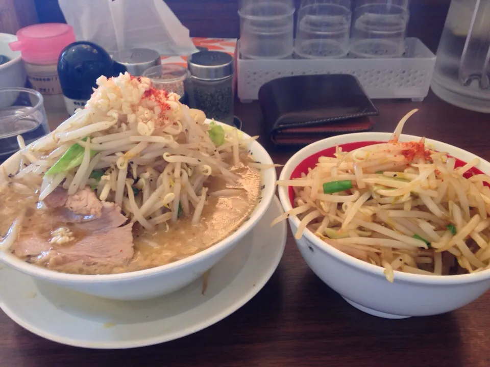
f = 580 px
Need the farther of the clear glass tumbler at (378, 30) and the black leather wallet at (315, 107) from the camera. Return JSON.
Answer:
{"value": "clear glass tumbler"}
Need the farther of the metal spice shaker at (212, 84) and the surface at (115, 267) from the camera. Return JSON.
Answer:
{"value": "metal spice shaker at (212, 84)"}
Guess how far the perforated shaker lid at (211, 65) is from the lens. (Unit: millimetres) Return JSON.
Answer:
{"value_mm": 563}
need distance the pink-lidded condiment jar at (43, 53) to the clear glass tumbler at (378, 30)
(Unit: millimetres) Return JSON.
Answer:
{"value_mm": 366}
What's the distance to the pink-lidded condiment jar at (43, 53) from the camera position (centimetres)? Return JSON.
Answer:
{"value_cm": 59.3}
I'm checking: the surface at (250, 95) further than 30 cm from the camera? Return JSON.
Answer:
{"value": true}
